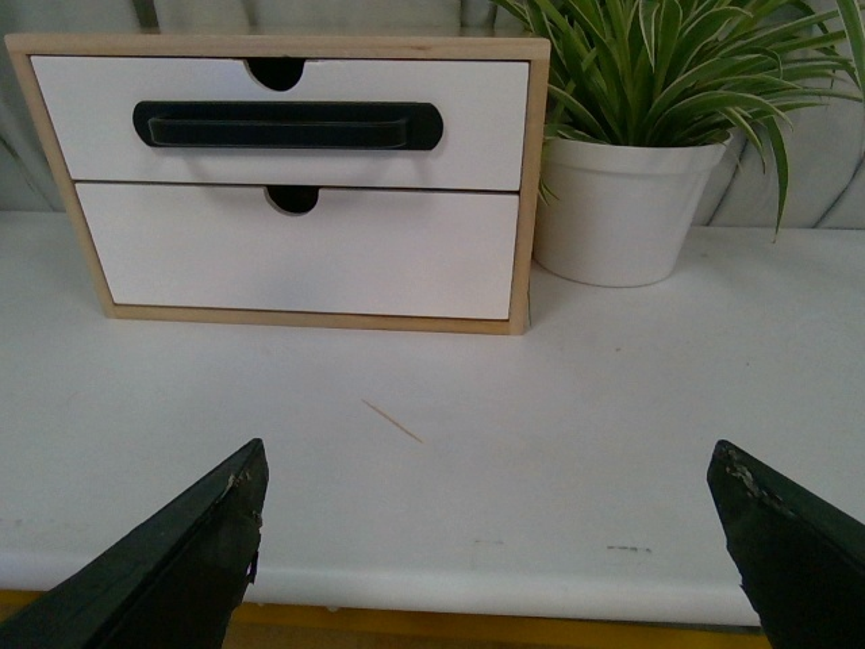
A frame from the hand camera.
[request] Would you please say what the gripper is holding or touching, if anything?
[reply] The gripper isn't holding or touching anything.
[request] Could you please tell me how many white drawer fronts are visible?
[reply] Two drawer fronts
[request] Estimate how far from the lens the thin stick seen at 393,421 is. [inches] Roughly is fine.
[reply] Looking through the camera, the thin stick seen at 393,421 is about 14 inches away.
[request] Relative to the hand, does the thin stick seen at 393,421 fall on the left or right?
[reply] In this image, the thin stick seen at 393,421 sits on the gripper's left.
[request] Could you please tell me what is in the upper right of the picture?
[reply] A green leafy plant in a white pot
